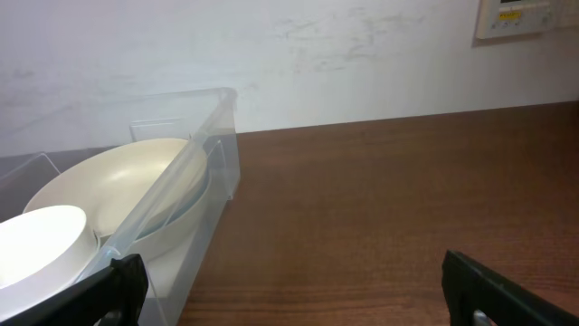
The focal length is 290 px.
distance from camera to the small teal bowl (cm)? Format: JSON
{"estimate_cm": null}

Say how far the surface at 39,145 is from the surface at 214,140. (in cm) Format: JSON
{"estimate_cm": 25.2}

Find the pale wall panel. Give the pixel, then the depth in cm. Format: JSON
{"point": [514, 18], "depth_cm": 49.4}

